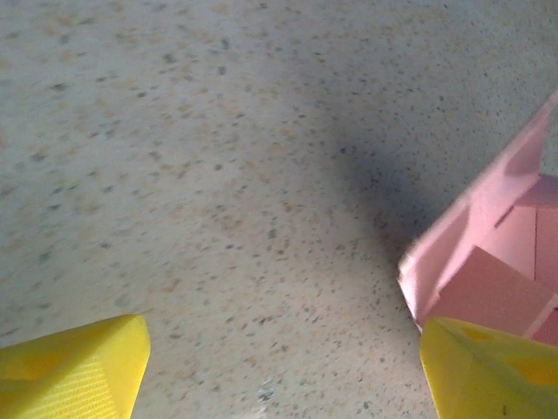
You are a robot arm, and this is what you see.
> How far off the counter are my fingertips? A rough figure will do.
Around 5 cm
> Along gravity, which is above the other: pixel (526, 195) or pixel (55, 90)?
Pixel (526, 195)
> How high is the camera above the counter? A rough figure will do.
Around 13 cm
